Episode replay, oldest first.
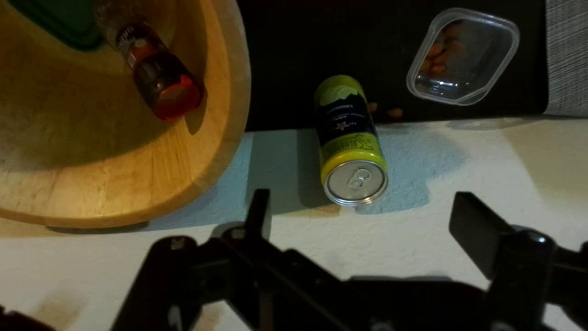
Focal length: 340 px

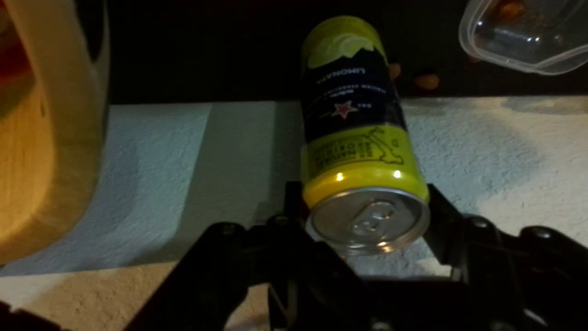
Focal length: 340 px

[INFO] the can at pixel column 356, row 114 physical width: 50 mm
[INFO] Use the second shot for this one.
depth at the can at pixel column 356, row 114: 151 mm
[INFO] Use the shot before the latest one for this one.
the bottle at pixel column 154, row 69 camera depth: 251 mm
